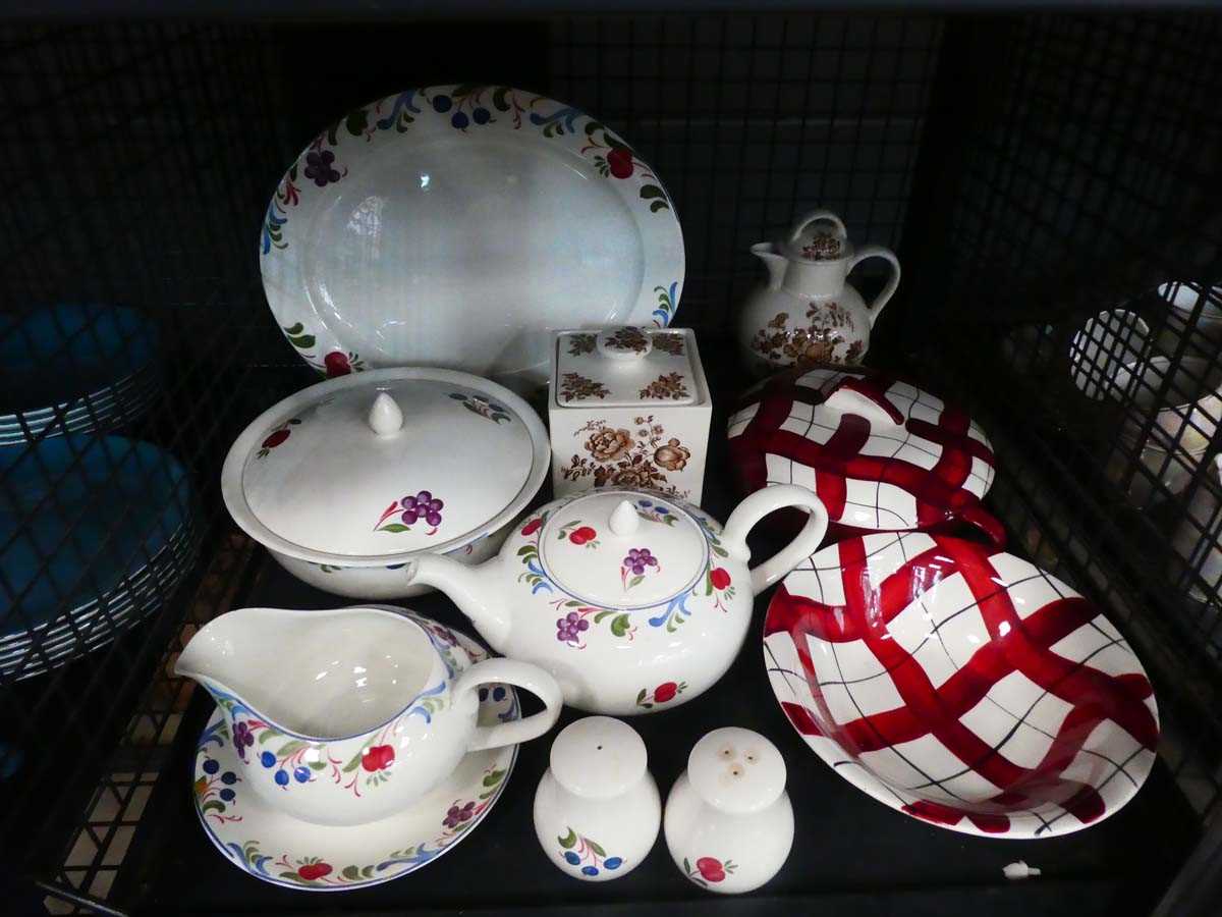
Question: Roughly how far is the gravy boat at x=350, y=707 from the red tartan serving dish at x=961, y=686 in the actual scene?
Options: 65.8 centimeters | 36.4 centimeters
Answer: 36.4 centimeters

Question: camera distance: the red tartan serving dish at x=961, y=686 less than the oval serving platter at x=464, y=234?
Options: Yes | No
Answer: Yes

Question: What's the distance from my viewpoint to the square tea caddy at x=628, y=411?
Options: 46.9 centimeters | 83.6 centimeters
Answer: 83.6 centimeters

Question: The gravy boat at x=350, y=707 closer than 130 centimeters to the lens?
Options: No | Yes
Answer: Yes

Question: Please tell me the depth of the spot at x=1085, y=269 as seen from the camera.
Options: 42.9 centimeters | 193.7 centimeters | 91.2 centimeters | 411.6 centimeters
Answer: 91.2 centimeters

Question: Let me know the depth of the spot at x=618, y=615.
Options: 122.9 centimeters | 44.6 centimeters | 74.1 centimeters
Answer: 74.1 centimeters

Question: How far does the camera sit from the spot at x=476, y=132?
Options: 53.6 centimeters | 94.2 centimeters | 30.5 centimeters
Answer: 94.2 centimeters

